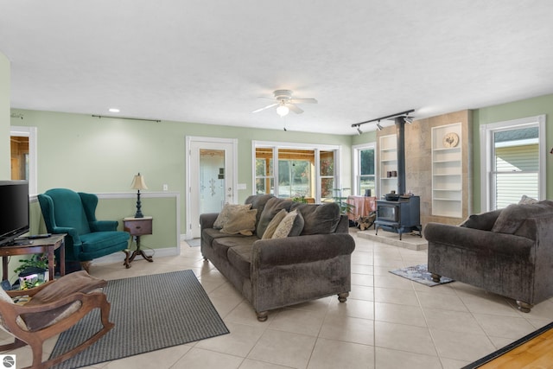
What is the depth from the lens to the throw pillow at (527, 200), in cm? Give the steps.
Opposite edges: (519, 201), (538, 201)
Actual size across the view ≈ 22.7 cm
Size in pixels = 538 - 519 = 19 px
Focal length ≈ 300 px
Distance = focal length * actual size / size in pixels = 300 * 22.7 / 19 = 358.4 cm
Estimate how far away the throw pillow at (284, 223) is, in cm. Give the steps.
Opposite edges: (295, 209), (278, 238)
Actual size across the view ≈ 31.7 cm
Size in pixels = sqrt((295 - 278)^2 + (238 - 209)^2) = 34 px
Distance = focal length * actual size / size in pixels = 300 * 31.7 / 34 = 279.7 cm
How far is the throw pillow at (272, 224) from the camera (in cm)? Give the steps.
Opposite edges: (284, 209), (264, 239)
Actual size across the view ≈ 38.0 cm
Size in pixels = sqrt((284 - 264)^2 + (239 - 209)^2) = 36 px
Distance = focal length * actual size / size in pixels = 300 * 38.0 / 36 = 316.7 cm
